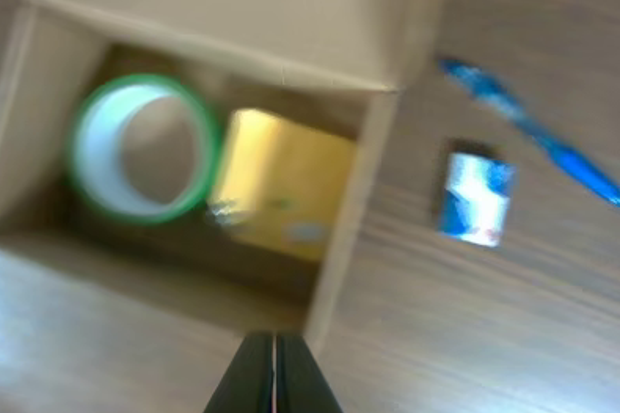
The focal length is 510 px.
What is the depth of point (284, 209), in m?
0.32
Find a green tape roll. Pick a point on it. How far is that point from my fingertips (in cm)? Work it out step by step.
Where the fingertips would meet: pixel (275, 352), depth ≈ 9.5 cm
Green tape roll: pixel (115, 104), depth ≈ 32.0 cm
Ahead = object depth − fingertip depth = 32.0 − 9.5 = 22.5 cm
Right of the fingertips ≈ -10.1 cm
Down from the fingertips ≈ -7.3 cm
Distance = √(ahead² + right² + down²) = √(22.5² + (-10.1)² + (-7.3)²) = 25.7 cm
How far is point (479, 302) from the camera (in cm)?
32.6
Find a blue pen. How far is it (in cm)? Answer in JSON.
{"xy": [488, 90], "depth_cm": 32.1}
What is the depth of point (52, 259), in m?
0.27
